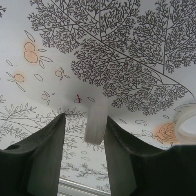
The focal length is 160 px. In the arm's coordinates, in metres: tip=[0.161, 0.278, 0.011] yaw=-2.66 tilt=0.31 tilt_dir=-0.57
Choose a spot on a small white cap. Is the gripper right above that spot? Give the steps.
Small white cap: at (96, 123)
Spot straight below the gripper: (84, 116)
Error right in the picture ≈ 0.013 m
Error up in the picture ≈ 0.006 m (measured in the arm's xy plane; from this camera angle, the point appears below the landing spot)
Picture right, in the arm's axes = (cos(yaw), sin(yaw)) = (cos(-2.66), sin(-2.66)) = (-0.886, -0.463)
Picture up, in the arm's axes = (-sin(yaw), cos(yaw)) = (0.463, -0.886)
Move = error right · picture right + error up · picture up = 0.013 · (-0.886, -0.463) + 0.006 · (0.463, -0.886) = (-0.009, -0.011) m
New position = tip + move = (0.161, 0.278) + (-0.009, -0.011) = (0.152, 0.267) m
Distance to move = √((-0.009)² + (-0.011)²) = 0.014 m
Lined up (within 0.02 m)? 0.014 < 0.02, so yes
